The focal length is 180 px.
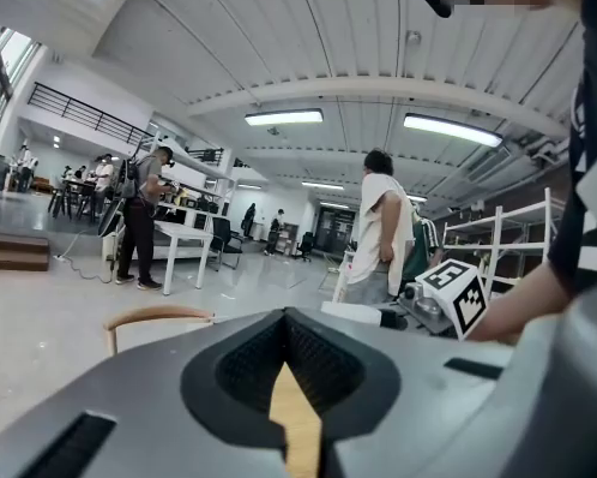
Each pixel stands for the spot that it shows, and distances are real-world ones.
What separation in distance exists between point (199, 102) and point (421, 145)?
391.2 cm

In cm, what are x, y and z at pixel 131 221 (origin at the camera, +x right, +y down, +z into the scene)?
(-172.4, -14.5, 142.1)

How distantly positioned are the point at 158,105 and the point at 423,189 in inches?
244.71

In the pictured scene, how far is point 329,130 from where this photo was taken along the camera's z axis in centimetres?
285.8

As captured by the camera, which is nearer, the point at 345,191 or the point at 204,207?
the point at 204,207

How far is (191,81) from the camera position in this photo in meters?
1.825

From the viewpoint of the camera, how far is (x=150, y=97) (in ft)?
6.148

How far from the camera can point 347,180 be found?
15.909 feet

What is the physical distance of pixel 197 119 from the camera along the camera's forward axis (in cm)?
279.2

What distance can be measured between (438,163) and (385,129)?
58.12 inches

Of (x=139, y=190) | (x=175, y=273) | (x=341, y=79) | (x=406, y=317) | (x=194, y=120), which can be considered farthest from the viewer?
(x=194, y=120)

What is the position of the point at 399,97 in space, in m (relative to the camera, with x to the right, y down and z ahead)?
(1.302, -1.690, 1.722)

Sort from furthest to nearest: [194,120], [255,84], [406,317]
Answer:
1. [194,120]
2. [255,84]
3. [406,317]

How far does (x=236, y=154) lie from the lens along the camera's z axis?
13.181ft

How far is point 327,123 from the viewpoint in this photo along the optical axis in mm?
2642

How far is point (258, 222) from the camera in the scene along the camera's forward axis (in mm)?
5062

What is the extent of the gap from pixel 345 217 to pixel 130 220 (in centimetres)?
486.1

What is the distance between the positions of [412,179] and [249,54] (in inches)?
166.41

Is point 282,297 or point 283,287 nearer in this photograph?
point 282,297

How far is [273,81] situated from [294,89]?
34.2 centimetres

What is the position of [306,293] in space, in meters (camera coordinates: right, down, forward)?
(0.146, 0.973, 3.194)

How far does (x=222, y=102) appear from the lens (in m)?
2.182

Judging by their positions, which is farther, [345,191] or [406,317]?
[345,191]
